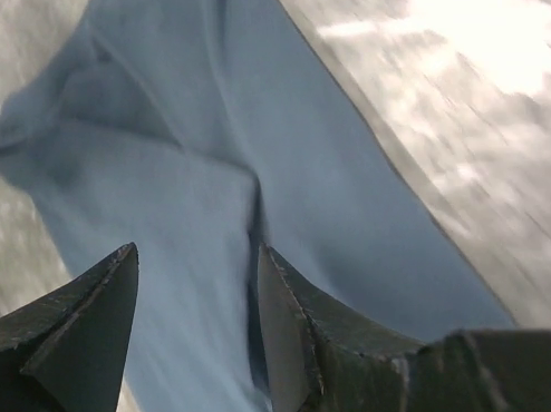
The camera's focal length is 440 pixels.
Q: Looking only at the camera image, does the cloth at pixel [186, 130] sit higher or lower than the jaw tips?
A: higher
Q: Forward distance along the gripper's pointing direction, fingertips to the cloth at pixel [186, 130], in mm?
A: about 104 millimetres
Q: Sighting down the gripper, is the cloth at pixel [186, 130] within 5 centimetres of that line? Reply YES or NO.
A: YES
